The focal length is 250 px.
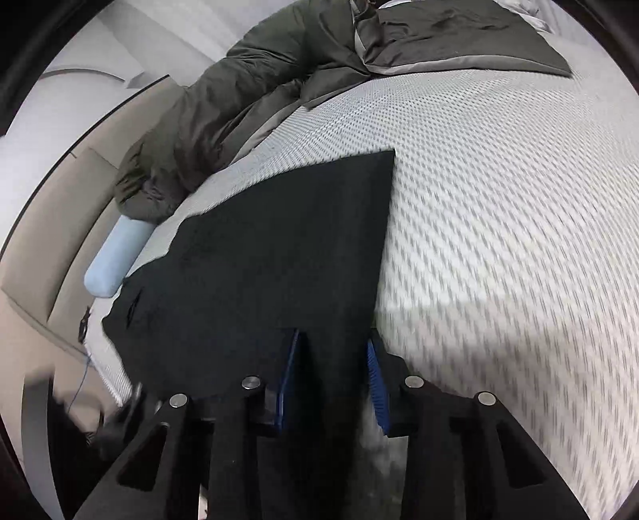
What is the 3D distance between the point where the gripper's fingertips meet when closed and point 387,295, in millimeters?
44

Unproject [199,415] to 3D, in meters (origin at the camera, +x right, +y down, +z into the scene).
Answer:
(-0.040, 0.045, 0.061)

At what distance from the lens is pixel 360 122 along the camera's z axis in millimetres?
301

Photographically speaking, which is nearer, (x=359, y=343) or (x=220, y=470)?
(x=220, y=470)

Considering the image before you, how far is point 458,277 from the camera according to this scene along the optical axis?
0.124 meters

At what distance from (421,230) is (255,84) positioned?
0.694 metres

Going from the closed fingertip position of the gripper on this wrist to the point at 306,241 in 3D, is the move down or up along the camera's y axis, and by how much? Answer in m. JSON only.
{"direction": "up", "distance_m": 0.061}

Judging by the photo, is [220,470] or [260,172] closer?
[220,470]

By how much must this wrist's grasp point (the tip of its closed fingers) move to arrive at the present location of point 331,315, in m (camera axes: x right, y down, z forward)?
(0.003, -0.014, 0.005)

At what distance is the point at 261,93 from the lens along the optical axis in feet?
1.804

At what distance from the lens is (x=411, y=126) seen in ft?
0.759

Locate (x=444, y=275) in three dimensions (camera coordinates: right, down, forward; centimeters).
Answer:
(6.9, 0.0, 12.9)

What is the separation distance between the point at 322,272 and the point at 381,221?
0.055 m

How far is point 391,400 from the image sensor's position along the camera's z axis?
0.230 feet

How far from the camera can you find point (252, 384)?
7.7 cm

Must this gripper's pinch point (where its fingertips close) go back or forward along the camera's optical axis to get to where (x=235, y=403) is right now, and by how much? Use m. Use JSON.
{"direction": "back", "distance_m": 0.064}

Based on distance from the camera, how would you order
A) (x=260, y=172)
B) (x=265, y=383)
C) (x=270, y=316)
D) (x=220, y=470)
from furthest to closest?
(x=260, y=172)
(x=270, y=316)
(x=265, y=383)
(x=220, y=470)

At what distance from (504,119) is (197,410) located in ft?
1.044

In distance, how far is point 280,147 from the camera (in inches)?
16.70

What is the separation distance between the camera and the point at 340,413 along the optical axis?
109 millimetres

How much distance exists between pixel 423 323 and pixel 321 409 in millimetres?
69

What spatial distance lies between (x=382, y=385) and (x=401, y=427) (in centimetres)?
1.9

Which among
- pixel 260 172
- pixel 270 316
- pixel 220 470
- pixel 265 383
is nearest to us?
pixel 220 470

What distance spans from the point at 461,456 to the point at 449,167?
19.8cm

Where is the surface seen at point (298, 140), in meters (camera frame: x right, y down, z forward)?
(-0.045, -0.237, 0.384)

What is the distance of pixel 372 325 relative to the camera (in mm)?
132

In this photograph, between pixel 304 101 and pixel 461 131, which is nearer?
pixel 461 131
